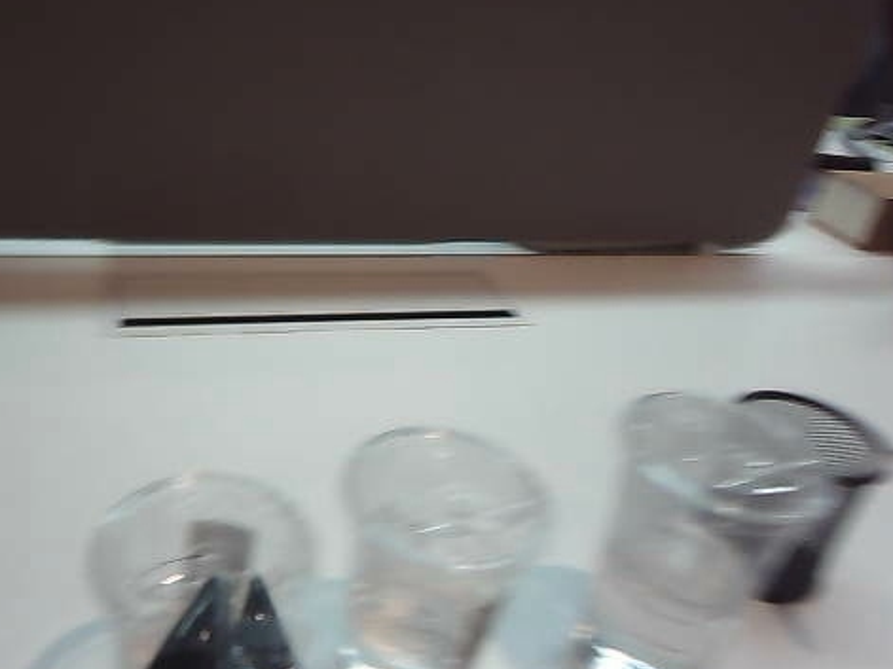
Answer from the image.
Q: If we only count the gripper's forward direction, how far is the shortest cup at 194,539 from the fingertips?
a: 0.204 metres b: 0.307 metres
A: a
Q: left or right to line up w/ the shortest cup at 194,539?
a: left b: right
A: a
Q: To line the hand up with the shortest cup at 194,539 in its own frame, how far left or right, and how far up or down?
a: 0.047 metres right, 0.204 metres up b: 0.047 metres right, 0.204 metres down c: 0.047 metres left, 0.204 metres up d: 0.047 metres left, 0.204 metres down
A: d
